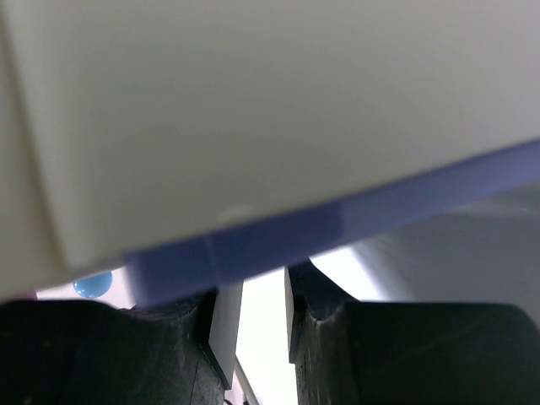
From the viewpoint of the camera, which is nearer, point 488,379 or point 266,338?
point 488,379

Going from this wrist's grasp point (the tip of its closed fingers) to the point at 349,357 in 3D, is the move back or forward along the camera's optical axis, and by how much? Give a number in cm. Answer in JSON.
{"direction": "back", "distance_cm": 11.8}

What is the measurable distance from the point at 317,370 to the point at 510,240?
0.198 ft

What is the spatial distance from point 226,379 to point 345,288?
0.088 m

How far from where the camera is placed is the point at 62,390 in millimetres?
29

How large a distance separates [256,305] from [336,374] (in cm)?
34.4

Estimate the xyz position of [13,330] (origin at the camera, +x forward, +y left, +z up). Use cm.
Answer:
(3.2, 2.6, -1.3)

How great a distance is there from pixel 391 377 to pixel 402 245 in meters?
0.092

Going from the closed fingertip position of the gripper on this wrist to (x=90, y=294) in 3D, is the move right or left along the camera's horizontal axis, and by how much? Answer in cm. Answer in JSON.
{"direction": "left", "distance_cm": 9.5}

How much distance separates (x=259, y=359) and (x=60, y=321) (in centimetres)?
44.4

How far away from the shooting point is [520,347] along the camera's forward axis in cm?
3.1

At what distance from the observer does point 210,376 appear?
0.233 ft

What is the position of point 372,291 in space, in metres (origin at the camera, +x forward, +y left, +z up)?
(0.139, -0.040, -0.039)

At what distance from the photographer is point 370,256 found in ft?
0.443

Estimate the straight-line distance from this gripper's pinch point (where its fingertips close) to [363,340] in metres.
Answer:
0.119

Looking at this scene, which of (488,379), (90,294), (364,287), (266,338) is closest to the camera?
(488,379)

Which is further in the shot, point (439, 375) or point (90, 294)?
point (90, 294)

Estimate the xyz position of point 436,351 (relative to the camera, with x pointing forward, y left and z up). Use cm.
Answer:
(3.1, -1.5, -1.4)

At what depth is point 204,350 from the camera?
6.4 cm

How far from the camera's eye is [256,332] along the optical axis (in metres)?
0.398

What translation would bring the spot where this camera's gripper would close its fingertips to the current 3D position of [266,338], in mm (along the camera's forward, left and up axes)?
(210, 6, -132)

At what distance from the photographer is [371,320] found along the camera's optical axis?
0.033 m

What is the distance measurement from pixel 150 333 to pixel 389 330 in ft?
0.105

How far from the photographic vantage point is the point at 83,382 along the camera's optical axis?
0.031m

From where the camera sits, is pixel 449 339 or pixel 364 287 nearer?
pixel 449 339

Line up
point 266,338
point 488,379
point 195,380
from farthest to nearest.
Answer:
point 266,338 > point 195,380 > point 488,379

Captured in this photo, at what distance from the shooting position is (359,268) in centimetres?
14.6
